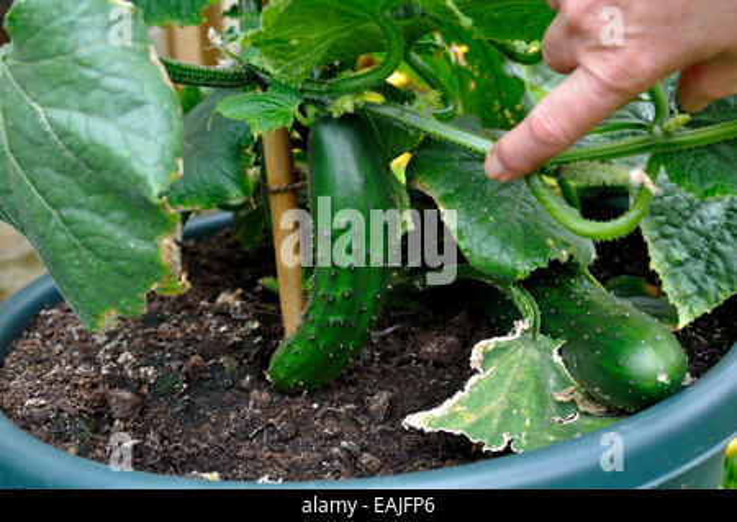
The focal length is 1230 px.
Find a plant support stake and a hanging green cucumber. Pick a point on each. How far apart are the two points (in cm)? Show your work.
Plant support stake: at (277, 210), depth ≈ 64.3 cm
Hanging green cucumber: at (341, 256), depth ≈ 58.5 cm
Offset in the image plane ≈ 4.2 cm
Depth offset = 64.3 − 58.5 = 5.8 cm
Straight-line distance = √(offset in the image plane² + depth offset²) = √(4.2² + 5.8²) = 7.2 cm
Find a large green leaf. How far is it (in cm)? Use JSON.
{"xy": [513, 398], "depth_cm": 58.7}
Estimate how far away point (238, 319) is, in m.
0.712
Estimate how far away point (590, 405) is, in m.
0.609
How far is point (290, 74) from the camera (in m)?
0.563
